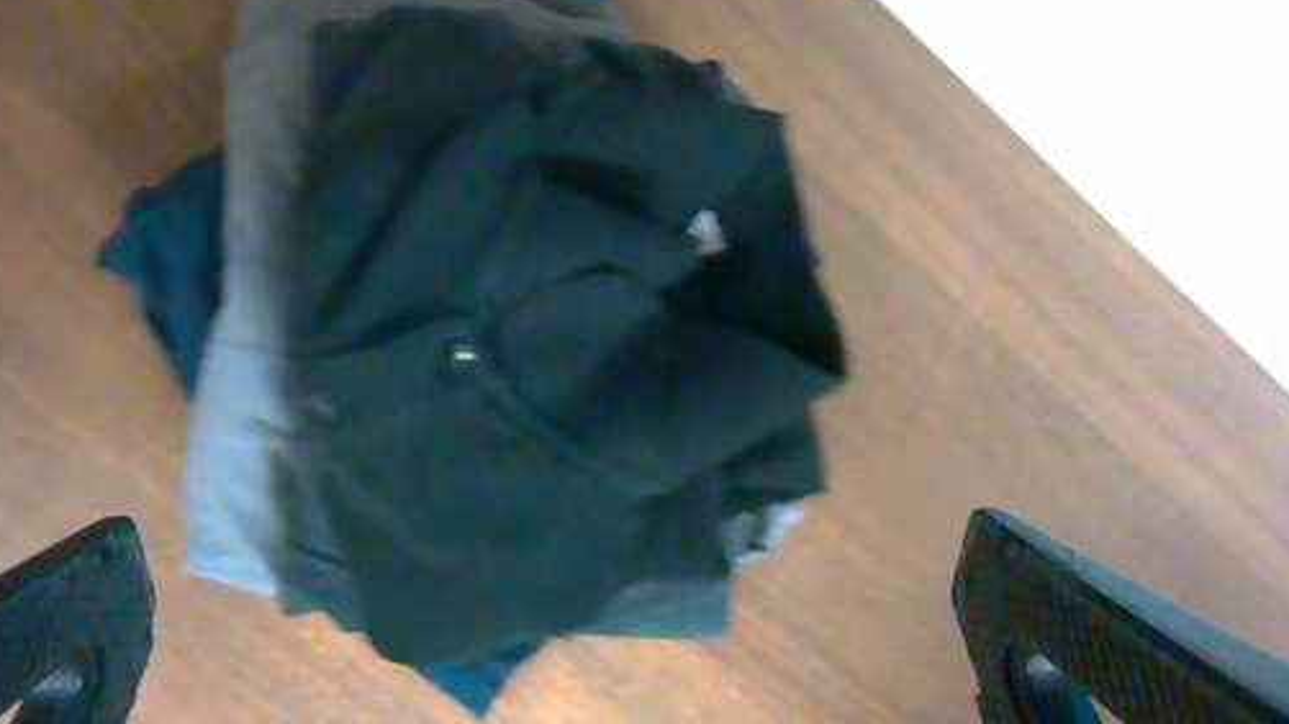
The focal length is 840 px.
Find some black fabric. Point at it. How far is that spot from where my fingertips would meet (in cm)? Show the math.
Where the fingertips would meet: pixel (552, 558), depth ≈ 9.5 cm
Black fabric: pixel (566, 373), depth ≈ 29.2 cm
Forward = object depth - fingertip depth = 29.2 - 9.5 = 19.7 cm
Right of the fingertips ≈ 0.3 cm
Down from the fingertips ≈ 0.5 cm
Straight-line distance = sqrt(forward^2 + right^2 + down^2) = sqrt(19.7^2 + 0.3^2 + 0.5^2) = 19.7 cm
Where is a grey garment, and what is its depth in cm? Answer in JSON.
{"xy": [263, 548], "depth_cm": 29.4}
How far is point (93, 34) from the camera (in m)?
0.397
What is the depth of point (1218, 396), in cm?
59.2
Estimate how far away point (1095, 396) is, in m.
0.552
